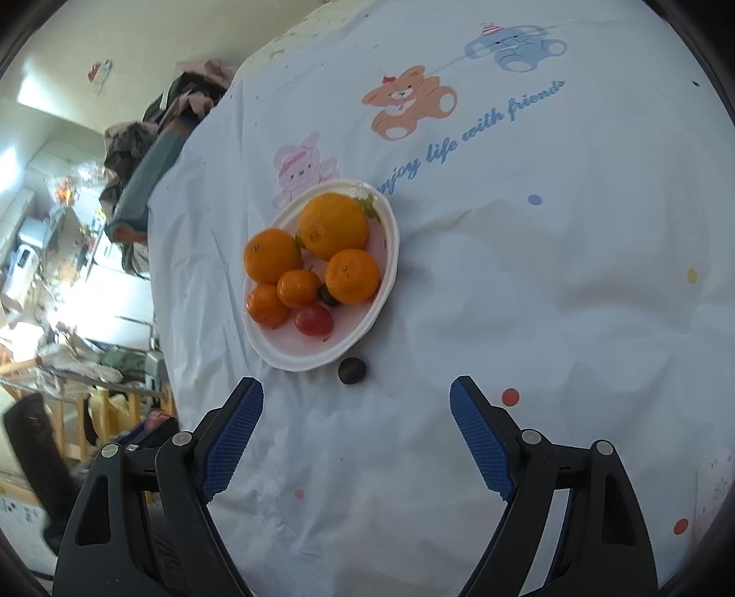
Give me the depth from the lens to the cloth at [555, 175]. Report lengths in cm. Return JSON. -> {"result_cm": 15.2}
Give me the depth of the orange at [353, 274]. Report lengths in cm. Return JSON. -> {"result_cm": 21.7}
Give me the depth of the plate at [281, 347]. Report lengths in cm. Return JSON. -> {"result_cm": 27.1}
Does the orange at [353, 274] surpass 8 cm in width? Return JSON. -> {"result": false}
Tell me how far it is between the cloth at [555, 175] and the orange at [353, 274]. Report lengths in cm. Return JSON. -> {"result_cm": 17.5}
